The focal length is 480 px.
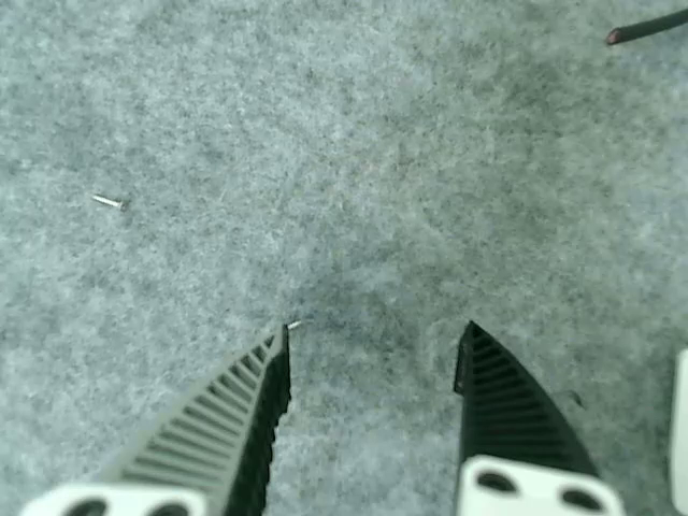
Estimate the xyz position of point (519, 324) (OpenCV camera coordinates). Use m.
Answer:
(0.047, 0.017, 0.129)

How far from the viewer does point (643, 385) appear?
5.19 inches

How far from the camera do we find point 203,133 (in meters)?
0.121

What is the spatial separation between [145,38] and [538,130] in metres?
0.098

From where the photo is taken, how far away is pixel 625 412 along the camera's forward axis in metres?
0.133

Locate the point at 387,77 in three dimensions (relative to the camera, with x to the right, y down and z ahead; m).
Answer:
(0.011, -0.045, 0.119)

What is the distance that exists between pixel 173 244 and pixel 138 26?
0.173 ft

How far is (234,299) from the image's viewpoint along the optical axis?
0.124m

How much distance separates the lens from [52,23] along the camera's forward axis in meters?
0.116

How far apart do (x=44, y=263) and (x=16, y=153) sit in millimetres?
28

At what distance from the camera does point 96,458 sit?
13.0 cm

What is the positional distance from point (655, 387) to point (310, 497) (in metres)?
0.098

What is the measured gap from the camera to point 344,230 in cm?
12.3

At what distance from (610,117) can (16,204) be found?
0.148 m

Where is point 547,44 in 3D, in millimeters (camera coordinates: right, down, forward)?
(50, -53, 119)

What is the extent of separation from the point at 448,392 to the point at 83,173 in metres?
0.110

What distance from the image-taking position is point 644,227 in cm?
12.5

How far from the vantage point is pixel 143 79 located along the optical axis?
119 mm
